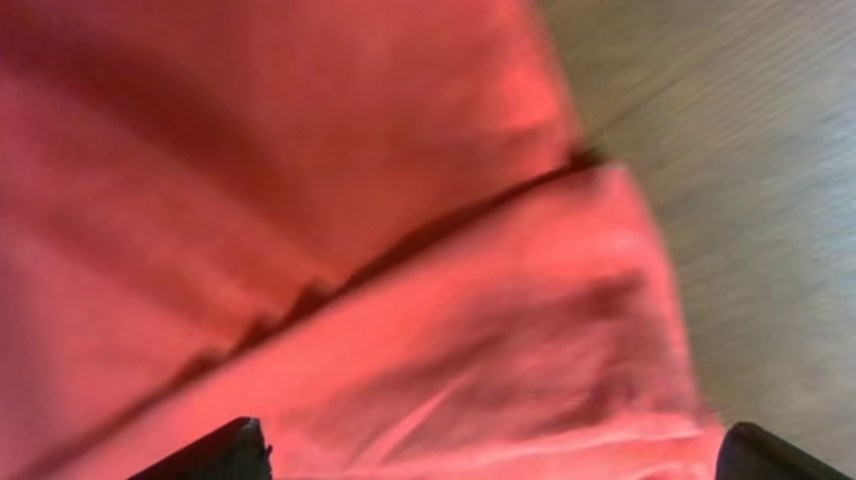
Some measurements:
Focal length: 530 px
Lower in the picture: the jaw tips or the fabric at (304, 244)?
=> the jaw tips
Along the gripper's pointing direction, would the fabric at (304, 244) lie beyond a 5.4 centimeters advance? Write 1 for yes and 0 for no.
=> 1
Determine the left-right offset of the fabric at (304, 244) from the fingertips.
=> left: 6.8 centimeters
